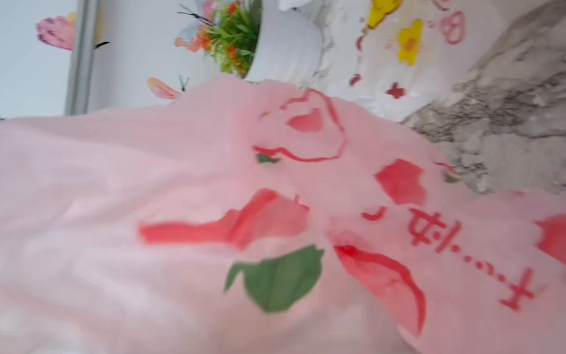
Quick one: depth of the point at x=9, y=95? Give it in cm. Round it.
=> 52 cm
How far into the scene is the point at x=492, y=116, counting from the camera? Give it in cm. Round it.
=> 26 cm
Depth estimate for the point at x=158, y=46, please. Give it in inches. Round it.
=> 24 in
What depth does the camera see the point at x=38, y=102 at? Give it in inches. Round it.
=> 21 in
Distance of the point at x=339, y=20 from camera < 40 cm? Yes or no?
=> No
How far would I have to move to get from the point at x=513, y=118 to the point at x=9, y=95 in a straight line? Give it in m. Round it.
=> 0.72 m
